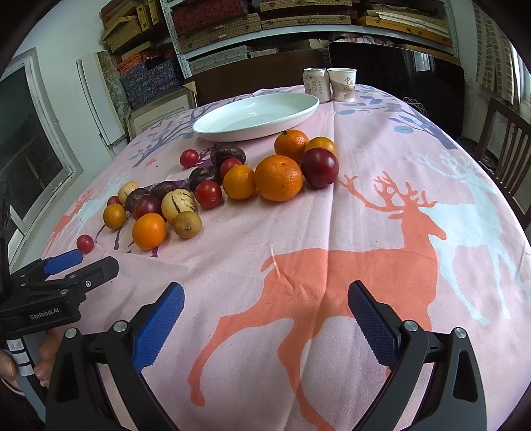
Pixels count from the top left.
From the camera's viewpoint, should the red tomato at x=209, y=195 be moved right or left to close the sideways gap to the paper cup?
right
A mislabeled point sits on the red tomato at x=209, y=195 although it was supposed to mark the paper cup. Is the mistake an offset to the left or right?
left
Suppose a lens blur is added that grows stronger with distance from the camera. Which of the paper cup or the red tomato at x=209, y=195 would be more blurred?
the paper cup
